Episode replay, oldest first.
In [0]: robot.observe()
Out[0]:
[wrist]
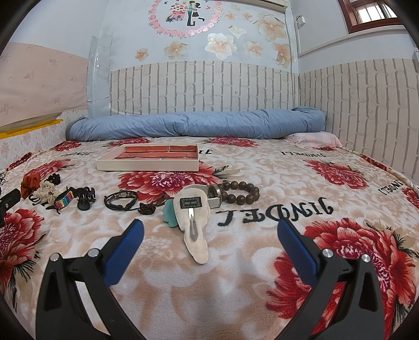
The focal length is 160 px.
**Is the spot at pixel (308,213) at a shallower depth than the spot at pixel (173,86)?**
yes

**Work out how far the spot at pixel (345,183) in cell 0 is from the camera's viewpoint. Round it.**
approx. 39 centimeters

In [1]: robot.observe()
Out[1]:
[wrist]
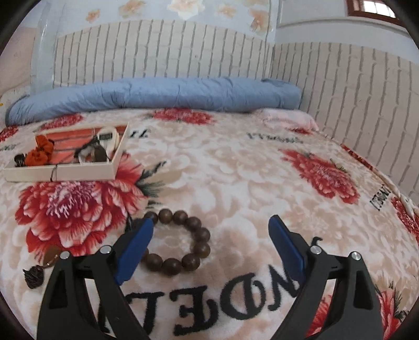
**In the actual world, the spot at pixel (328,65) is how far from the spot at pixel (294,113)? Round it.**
approx. 43 centimeters

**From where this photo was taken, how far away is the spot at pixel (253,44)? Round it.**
approx. 100 centimeters

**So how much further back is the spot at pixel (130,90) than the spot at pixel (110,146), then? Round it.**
approx. 35 centimeters

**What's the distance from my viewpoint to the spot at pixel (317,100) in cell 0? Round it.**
approx. 106 centimeters

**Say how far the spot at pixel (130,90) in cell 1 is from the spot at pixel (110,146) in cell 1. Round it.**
approx. 52 centimeters

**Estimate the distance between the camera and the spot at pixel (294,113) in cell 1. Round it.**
approx. 81 centimeters

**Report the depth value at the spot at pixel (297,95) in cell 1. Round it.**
approx. 82 centimeters

